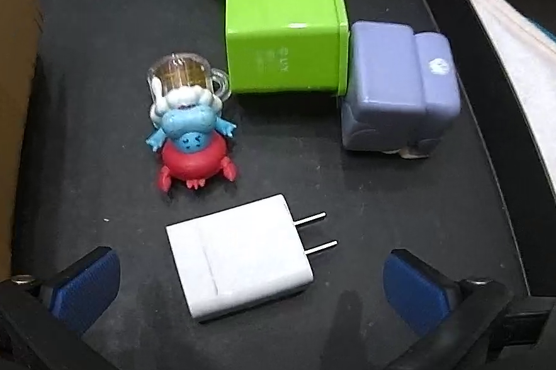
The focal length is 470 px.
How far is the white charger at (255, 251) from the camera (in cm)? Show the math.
Physical size ≈ 3.4 cm
Endpoints: (241, 205), (270, 299)
Apparent size = √((270 − 241)² + (299 − 205)²) = 98 px
Distance = focal length × physical size ÷ apparent size = 470 × 3.4 ÷ 98 = 16.3 cm
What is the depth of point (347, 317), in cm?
16.2
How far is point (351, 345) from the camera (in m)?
0.157
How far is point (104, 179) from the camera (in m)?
0.190
